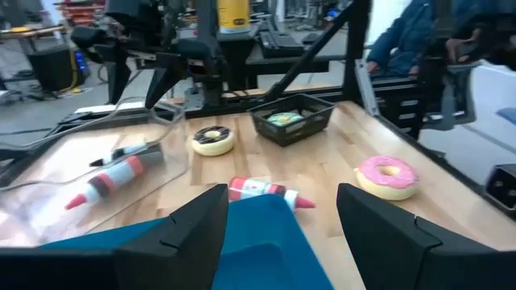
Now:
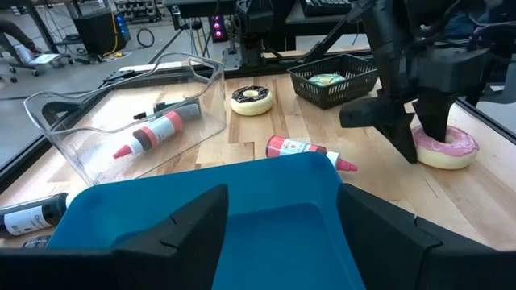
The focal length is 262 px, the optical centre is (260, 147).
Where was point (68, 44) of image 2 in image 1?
[19, 81]
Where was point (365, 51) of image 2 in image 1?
[320, 90]
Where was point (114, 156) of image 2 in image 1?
[67, 207]
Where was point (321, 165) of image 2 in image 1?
[281, 206]
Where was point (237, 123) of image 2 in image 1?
[199, 164]
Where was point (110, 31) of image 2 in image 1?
[67, 67]
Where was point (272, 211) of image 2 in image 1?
[235, 254]
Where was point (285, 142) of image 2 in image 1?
[247, 183]
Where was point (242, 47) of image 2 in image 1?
[204, 87]
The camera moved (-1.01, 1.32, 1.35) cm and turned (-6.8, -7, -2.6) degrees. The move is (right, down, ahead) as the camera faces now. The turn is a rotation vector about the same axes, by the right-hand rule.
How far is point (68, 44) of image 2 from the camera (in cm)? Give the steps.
Match in image 1: (19, 81)
Lens distortion: small
Corrected for the turn = (19, 81) rotated by (6.8, 7, 2.6) degrees = (68, 45)
Parallax in y = 45 - 44 = 1 px, too small to triangulate
Depth by eye ~ 395.6 cm
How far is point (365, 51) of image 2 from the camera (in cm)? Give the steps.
Match in image 1: (320, 90)
Lens distortion: small
Corrected for the turn = (320, 90) rotated by (6.8, 7, 2.6) degrees = (361, 57)
Parallax in y = 57 - 51 = 6 px, too small to triangulate
Depth by eye ~ 66.9 cm
